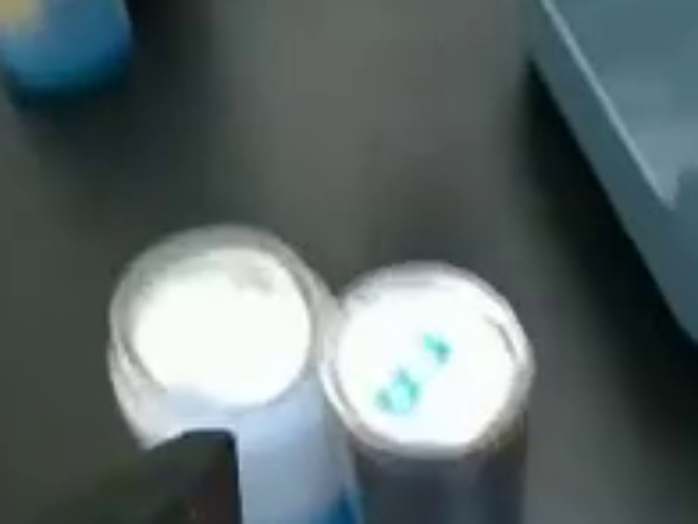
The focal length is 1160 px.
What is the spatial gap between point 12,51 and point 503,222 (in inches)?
9.43

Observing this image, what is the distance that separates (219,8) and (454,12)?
0.388 ft

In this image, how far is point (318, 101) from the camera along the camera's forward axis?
550 mm

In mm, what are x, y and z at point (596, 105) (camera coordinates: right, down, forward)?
(97, -60, 441)

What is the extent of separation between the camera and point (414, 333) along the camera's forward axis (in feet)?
0.974

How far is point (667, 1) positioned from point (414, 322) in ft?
1.099

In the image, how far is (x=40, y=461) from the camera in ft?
1.448

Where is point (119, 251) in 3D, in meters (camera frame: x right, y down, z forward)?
(-0.093, -0.004, 0.503)

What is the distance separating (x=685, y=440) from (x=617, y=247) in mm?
95

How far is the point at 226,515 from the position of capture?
10.6cm

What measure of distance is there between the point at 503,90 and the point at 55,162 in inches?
8.10

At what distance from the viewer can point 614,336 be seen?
449 millimetres

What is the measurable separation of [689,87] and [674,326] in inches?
5.38

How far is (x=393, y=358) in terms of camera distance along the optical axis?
0.293 metres

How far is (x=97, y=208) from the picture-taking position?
1.707 ft

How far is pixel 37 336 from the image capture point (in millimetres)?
478

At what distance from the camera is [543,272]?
1.553ft

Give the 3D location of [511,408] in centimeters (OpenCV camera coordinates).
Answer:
(4.0, 3.6, 28.1)
